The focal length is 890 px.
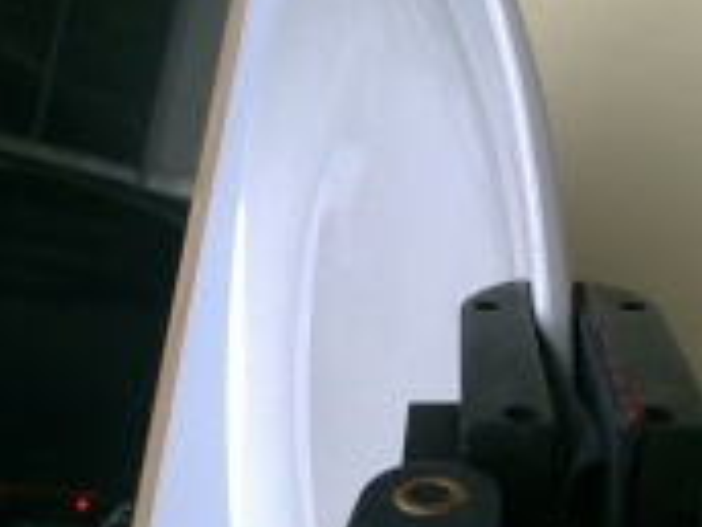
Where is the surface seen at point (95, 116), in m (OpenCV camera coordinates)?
(-0.452, -0.263, 1.688)

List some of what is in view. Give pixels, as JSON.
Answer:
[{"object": "plate", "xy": [381, 234]}]

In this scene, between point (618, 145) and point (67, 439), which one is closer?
point (618, 145)

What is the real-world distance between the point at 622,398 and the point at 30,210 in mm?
1676

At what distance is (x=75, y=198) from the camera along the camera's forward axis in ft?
5.51

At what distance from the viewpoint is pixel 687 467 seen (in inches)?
2.85

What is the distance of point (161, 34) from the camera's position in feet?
5.67

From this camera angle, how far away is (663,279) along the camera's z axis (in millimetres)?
196

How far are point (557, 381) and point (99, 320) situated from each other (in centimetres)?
172.1

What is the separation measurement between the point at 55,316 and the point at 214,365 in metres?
1.36

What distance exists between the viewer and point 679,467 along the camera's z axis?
0.07 metres

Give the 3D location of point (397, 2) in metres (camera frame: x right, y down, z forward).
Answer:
(0.011, -0.055, 0.192)

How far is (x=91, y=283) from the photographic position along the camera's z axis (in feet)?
5.60

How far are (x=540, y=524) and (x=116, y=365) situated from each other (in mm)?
1769

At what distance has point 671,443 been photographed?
0.07 metres

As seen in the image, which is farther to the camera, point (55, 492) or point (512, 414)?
point (55, 492)

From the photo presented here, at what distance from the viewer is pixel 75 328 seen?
1729 mm

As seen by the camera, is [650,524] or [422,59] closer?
[650,524]
